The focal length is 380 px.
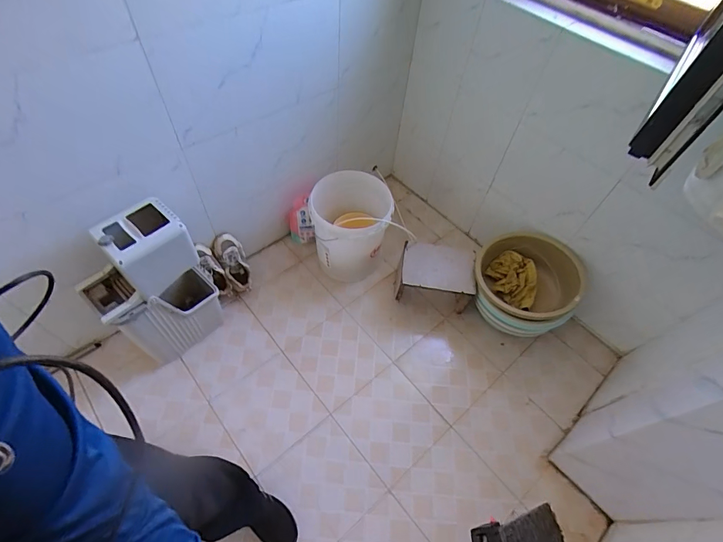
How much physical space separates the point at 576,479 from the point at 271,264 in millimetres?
1468

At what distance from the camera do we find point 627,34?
3.582ft

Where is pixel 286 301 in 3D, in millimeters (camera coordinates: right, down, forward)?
(-311, 125, 1549)

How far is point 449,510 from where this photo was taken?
1189 mm

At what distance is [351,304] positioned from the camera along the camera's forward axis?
1576 millimetres

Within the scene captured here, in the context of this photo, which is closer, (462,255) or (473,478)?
(473,478)

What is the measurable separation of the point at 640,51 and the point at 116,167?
5.110 feet

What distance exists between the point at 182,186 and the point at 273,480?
975 mm

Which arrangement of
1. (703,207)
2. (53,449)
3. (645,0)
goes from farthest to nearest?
(645,0) > (703,207) > (53,449)

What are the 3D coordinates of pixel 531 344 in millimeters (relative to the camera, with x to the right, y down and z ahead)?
(688, 298, 1522)

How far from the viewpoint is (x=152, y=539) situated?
1.010 feet

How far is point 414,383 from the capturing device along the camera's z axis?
1422mm

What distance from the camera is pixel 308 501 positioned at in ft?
3.920

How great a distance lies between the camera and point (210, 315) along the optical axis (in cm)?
135.5

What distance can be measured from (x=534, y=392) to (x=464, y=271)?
1.755 ft

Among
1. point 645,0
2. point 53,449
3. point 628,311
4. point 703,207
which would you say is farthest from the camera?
point 628,311

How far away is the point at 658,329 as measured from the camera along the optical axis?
1328 millimetres

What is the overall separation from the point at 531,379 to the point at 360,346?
2.205 feet

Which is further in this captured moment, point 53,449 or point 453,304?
point 453,304

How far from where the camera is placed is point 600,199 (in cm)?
126.3

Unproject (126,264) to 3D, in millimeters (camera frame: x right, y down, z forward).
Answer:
(-622, -16, 995)

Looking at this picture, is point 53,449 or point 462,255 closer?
point 53,449

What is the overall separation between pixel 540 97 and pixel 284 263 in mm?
1239
